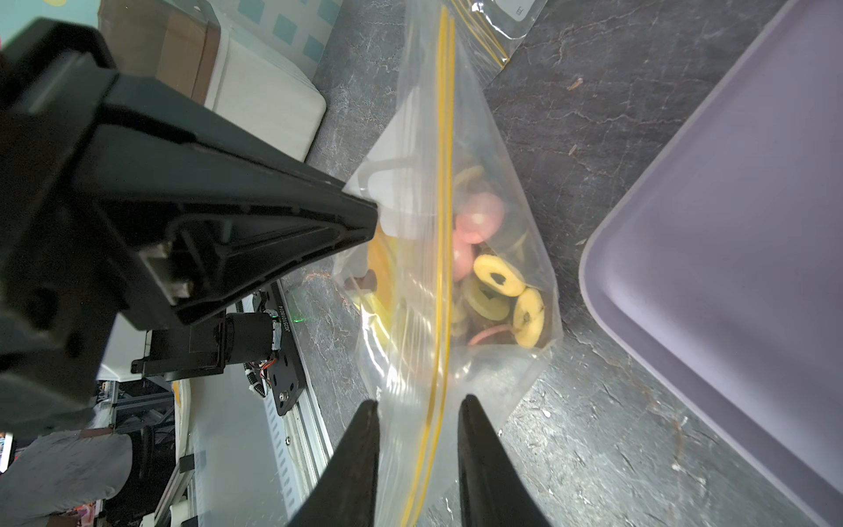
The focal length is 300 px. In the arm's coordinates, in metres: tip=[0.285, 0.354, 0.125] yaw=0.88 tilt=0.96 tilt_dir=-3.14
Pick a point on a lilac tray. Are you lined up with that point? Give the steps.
Lilac tray: at (712, 266)
Where the gripper would land, going straight down: (544, 379)
Offset right in the image ~ 0.080 m
Offset up in the image ~ 0.055 m
Image right, in the arm's axes = (cos(yaw), sin(yaw)) = (cos(0.88), sin(0.88)) = (0.637, 0.771)
Image up, in the arm's axes = (-sin(yaw), cos(yaw)) = (-0.771, 0.637)
Move = offset right * image right + offset up * image up = 0.080 * (0.637, 0.771) + 0.055 * (-0.771, 0.637) = (0.009, 0.097) m
Goal = tip + move = (0.285, 0.354) + (0.009, 0.097) = (0.294, 0.451) m
Length of the move = sqrt(0.009**2 + 0.097**2) = 0.097 m
Lined up (within 0.02 m)? 0.097 >= 0.02, so no
